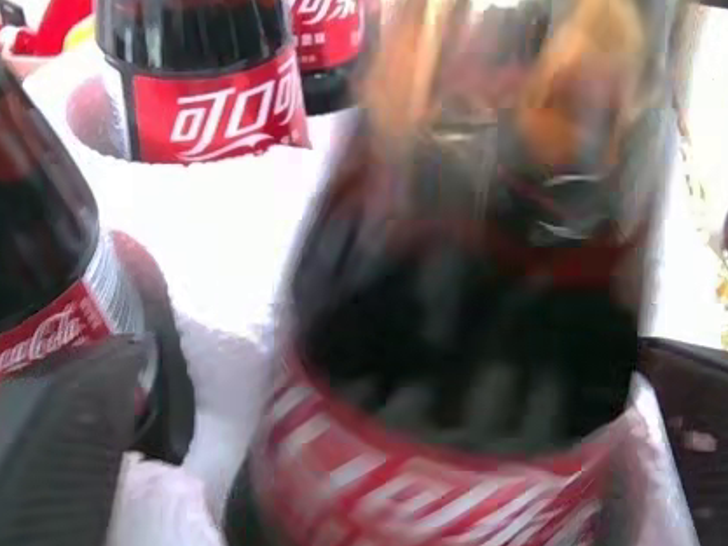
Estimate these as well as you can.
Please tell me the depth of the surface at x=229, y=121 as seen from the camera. About 17.4 cm.
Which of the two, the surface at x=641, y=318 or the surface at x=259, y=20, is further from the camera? The surface at x=259, y=20.
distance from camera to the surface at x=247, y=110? About 17.4 cm.
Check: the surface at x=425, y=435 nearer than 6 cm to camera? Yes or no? No.
